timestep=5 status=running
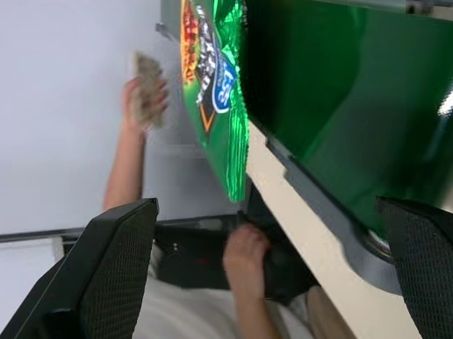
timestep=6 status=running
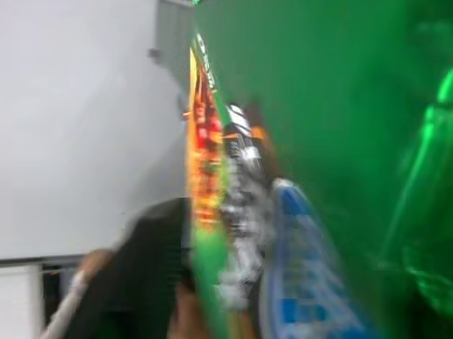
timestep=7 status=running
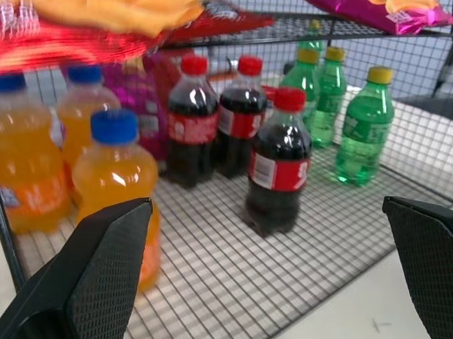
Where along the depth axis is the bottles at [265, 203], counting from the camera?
13 inches
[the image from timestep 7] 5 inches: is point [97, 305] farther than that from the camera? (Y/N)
N
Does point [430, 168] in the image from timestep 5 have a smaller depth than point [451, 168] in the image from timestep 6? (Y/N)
N
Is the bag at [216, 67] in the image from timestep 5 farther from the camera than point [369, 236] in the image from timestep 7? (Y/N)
N
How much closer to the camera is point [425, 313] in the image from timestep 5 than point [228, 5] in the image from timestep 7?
4 inches
